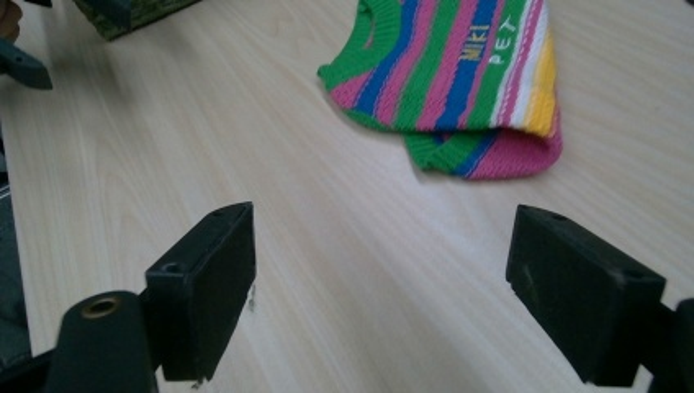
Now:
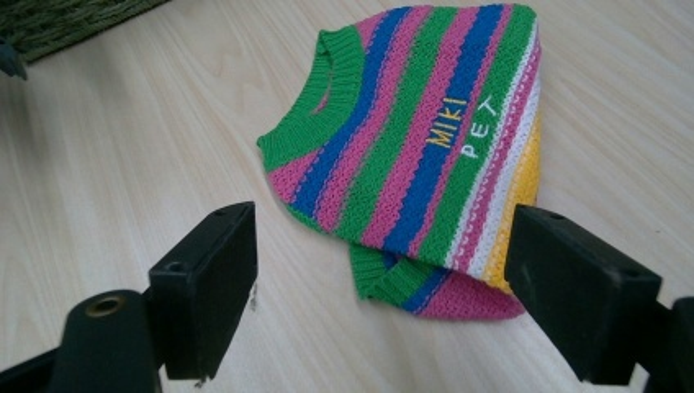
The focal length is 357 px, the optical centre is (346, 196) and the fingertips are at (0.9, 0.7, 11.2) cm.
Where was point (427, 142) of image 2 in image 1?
[460, 58]
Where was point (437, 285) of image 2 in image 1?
[483, 152]
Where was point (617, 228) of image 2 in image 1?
[624, 109]
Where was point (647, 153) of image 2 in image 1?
[640, 58]
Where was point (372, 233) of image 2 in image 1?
[424, 119]
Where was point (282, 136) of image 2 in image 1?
[339, 65]
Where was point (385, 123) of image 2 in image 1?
[424, 50]
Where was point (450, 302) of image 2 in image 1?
[496, 162]
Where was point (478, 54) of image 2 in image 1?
out of view
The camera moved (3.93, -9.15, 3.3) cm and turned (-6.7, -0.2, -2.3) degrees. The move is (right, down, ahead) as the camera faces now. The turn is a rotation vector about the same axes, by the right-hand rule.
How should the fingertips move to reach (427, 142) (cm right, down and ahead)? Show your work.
Same point in image 1: (460, 58)
Lens distortion: small
With the camera's turn undone = (460, 58) rotated by (6.7, 0.2, 2.3) degrees = (474, 12)
Disparity in y = 12 - 142 = -130 px
Pixels from centre = 12 - 196 = -184 px
Depth = (focal length * move down - pixels from centre * move ahead) / disparity = (357 * (-9.15) - (-184) * 3.3) / (-130) = (-3266.55 - (-607.2)) / (-130) = -2659.35 / (-130) = 20.5 cm
Right of the camera = (x - centre x) * depth / focal length = (427 - 346) * 20.5 / 357 = 4.7 cm
Down from the camera = (y - centre y) * depth / focal length = (142 - 196) * 20.5 / 357 = -3.1 cm
Offset = (right, down, depth) - fingertips = (4.7, -3.1, 20.5) - (0.9, 0.7, 11.2) = (3.8, -3.8, 9.3) cm
Would the fingertips close on that exact spot? no
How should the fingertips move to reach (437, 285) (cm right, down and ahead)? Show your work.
Same point in image 1: (483, 152)
Lens distortion: small
With the camera's turn undone = (483, 152) rotated by (6.7, 0.2, 2.3) degrees = (490, 114)
Disparity in y = 114 - 285 = -171 px
Pixels from centre = 114 - 196 = -82 px
Depth = (focal length * move down - pixels from centre * move ahead) / disparity = (357 * (-9.15) - (-82) * 3.3) / (-171) = (-3266.55 - (-270.6)) / (-171) = -2995.95 / (-171) = 17.5 cm
Right of the camera = (x - centre x) * depth / focal length = (437 - 346) * 17.5 / 357 = 4.5 cm
Down from the camera = (y - centre y) * depth / focal length = (285 - 196) * 17.5 / 357 = 4.4 cm
Offset = (right, down, depth) - fingertips = (4.5, 4.4, 17.5) - (0.9, 0.7, 11.2) = (3.6, 3.7, 6.3) cm
Would the fingertips close on that exact spot? no
